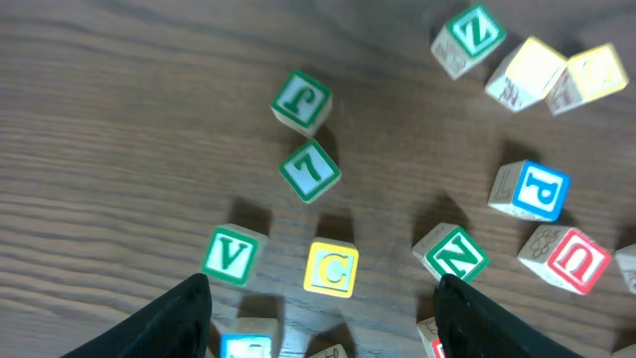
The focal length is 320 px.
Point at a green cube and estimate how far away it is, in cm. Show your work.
Position in the image: (310, 170)
Edges: (295, 152), (325, 190)
Apparent span = sqrt((325 - 295)^2 + (190 - 152)^2) = 48 px
Real span: about 3.0 cm
Depth = focal length * real span / apparent span = 320 * 3.0 / 48 = 20.0 cm
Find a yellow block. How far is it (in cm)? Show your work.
Position in the image: (332, 263)
Edges: (327, 293), (337, 240)
Apparent span = sqrt((337 - 327)^2 + (293 - 240)^2) = 54 px
Real span: about 3.2 cm
Depth = focal length * real span / apparent span = 320 * 3.2 / 54 = 19.0 cm
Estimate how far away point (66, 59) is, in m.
0.243
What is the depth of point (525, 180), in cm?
19.8
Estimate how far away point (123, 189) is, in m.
0.233
